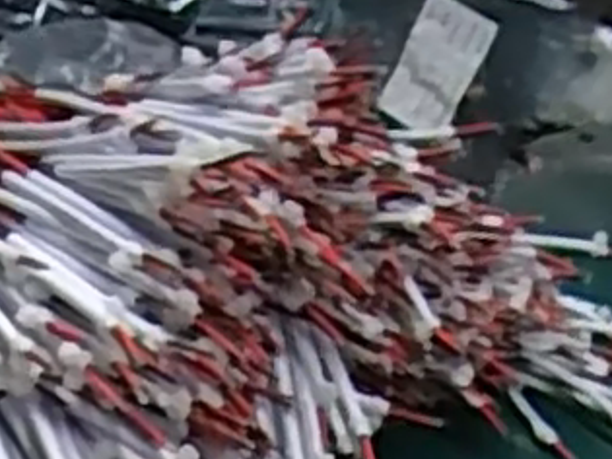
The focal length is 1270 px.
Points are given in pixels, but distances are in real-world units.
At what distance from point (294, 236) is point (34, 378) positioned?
0.255ft

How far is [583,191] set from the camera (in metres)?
0.65

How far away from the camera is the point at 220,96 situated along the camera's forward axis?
38.8cm

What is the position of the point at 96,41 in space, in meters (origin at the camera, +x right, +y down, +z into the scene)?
(-0.133, -0.119, 0.814)

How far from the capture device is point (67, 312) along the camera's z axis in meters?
0.34

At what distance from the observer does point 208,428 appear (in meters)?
0.34

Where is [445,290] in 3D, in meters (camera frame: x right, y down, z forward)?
(0.051, 0.022, 0.459)

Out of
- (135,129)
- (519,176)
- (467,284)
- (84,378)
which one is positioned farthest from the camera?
(519,176)

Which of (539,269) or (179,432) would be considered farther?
(539,269)

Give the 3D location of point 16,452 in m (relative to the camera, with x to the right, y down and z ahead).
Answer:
(-0.077, 0.059, 0.351)

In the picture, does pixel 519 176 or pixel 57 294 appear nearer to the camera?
pixel 57 294

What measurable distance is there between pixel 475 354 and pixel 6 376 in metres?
0.18

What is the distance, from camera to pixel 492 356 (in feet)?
1.50

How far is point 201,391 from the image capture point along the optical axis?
0.34 metres

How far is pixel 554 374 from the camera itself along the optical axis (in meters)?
0.50

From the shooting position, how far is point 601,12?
82.4cm

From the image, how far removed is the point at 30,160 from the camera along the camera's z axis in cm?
39.5

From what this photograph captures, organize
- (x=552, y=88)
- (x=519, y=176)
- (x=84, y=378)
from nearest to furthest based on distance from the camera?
(x=84, y=378), (x=519, y=176), (x=552, y=88)

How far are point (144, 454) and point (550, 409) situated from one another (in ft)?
0.66

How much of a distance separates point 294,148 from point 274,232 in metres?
0.03

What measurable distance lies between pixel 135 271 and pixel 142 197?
21 millimetres

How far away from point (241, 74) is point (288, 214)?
0.06 m

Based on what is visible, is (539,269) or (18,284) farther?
(539,269)
